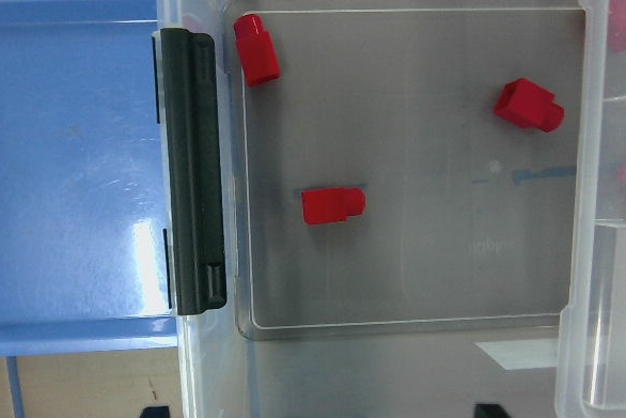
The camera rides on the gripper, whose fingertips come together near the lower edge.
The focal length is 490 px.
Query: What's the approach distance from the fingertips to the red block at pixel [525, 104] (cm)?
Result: 31.5 centimeters
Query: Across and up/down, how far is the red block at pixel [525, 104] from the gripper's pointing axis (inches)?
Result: right: 8.2 inches, up: 5.7 inches
